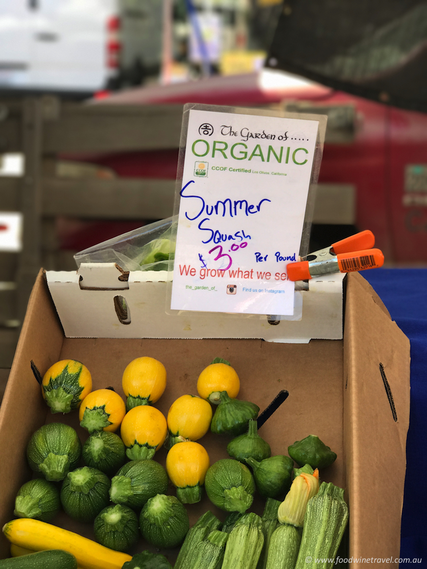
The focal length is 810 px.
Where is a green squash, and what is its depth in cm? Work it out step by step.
Location: (138, 483)
Endpoints: (110, 497), (165, 470)
Span in the image = √((165 − 110)² + (497 − 470)²) = 61 px
Real span ≈ 6.4 cm
Distance from the camera = focal length × real span / span in the image = 810 × 6.4 / 61 = 85.0 cm
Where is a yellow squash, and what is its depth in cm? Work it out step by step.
Location: (188, 470)
Endpoints: (187, 440), (189, 503)
Span in the image = √((189 − 187)² + (503 − 440)²) = 63 px
Real span ≈ 6.6 cm
Distance from the camera = focal length × real span / span in the image = 810 × 6.6 / 63 = 84.9 cm
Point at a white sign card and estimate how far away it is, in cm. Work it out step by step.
Location: (241, 211)
Endpoints: (225, 312), (256, 115)
Span in the image = √((256 − 225)² + (312 − 115)²) = 199 px
Real span ≈ 21.9 cm
Distance from the camera = focal length × real span / span in the image = 810 × 21.9 / 199 = 89.1 cm
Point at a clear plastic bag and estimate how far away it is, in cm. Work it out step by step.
Location: (136, 248)
Endpoints: (75, 260), (174, 241)
Span in the image = √((174 − 75)² + (260 − 241)²) = 101 px
Real span ≈ 12.0 cm
Distance from the camera = focal length × real span / span in the image = 810 × 12.0 / 101 = 96.2 cm
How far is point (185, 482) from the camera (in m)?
0.861
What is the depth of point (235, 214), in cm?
89.5
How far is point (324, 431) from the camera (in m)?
0.912
